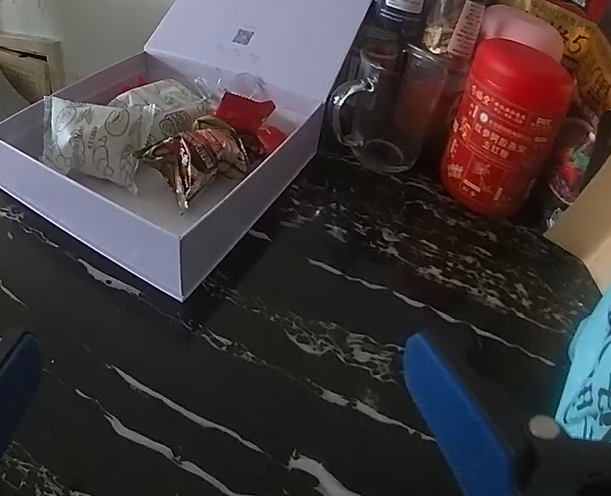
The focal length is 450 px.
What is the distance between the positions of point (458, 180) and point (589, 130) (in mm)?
143

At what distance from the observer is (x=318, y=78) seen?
41.3 cm

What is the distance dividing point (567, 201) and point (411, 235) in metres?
0.164

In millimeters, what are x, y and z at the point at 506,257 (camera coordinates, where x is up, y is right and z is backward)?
(-12, 185, -387)

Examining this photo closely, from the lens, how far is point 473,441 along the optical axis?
84mm

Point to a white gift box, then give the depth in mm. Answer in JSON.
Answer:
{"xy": [95, 221], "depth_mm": 292}

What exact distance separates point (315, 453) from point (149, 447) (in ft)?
0.303

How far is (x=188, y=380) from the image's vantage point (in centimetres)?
25.9

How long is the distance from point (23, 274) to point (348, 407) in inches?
9.65

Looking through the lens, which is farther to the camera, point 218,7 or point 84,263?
point 218,7

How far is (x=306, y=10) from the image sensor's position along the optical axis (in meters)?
0.431

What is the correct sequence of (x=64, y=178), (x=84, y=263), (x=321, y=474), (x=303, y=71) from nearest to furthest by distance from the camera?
(x=321, y=474), (x=64, y=178), (x=84, y=263), (x=303, y=71)

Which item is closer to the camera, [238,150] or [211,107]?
[238,150]

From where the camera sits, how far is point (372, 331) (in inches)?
12.17

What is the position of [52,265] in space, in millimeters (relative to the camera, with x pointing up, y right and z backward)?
(-17, -185, -296)

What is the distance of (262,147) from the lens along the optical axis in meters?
0.399

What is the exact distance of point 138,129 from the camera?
1.180 ft

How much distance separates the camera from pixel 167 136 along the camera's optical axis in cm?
39.7
